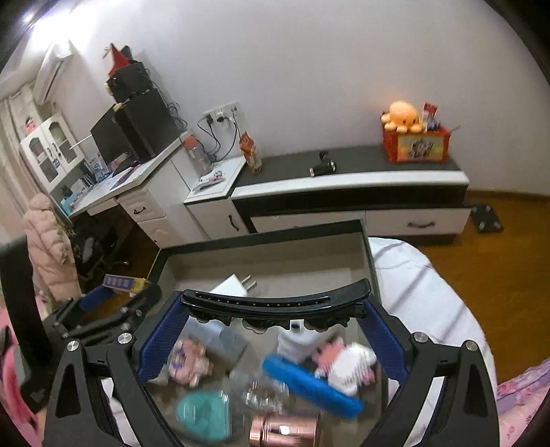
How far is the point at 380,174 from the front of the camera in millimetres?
815

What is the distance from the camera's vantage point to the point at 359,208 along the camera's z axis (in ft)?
2.94

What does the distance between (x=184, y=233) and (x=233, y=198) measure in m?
0.37

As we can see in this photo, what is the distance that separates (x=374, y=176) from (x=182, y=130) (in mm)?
1136

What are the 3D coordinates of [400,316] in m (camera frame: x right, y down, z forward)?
(0.133, 0.083, 0.177)

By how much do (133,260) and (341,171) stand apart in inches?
74.36

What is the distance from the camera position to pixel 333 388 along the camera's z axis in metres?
0.14

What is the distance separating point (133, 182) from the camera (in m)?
0.85

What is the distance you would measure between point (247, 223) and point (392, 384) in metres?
1.06

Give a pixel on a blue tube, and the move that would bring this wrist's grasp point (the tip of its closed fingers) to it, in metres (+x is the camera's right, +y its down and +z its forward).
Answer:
(309, 387), offset (0.032, 0.094, 0.018)

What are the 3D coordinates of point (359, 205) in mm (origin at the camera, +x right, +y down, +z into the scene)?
(399, -136, 894)

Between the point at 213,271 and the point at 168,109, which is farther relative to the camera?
the point at 168,109

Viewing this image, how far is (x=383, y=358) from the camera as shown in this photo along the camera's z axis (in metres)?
0.07

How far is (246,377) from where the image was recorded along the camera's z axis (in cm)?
18.0

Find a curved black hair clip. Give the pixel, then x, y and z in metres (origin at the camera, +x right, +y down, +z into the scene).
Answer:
(275, 304), at (0.002, 0.033, 0.098)

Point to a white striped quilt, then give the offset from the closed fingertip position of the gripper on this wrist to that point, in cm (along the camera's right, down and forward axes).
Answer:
(422, 299), offset (16.3, 3.2, 4.9)

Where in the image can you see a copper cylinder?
(282, 431)

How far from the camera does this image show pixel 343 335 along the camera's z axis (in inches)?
7.45

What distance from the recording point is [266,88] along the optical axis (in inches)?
35.67

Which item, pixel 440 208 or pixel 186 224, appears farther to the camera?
pixel 186 224

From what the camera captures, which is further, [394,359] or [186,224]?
[186,224]
